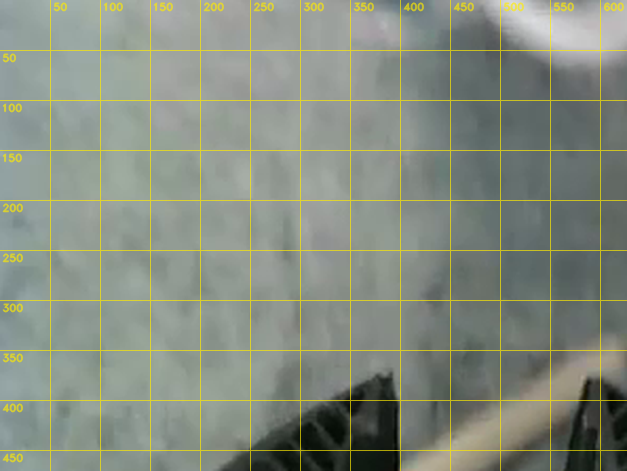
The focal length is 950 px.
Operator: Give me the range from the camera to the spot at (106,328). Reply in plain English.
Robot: Estimated at 280 millimeters.
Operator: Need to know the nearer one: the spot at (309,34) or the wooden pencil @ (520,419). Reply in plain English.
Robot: That's the wooden pencil @ (520,419).
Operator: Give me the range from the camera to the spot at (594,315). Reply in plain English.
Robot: Estimated at 225 millimeters.
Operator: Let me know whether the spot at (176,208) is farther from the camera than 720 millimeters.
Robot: no
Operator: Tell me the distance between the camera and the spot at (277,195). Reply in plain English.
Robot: Close to 280 millimeters.
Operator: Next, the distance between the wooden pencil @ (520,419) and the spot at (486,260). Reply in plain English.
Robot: Somewhere around 43 millimeters.
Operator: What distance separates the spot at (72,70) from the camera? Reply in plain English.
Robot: Estimated at 332 millimeters.
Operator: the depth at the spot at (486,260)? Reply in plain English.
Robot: About 244 millimeters.
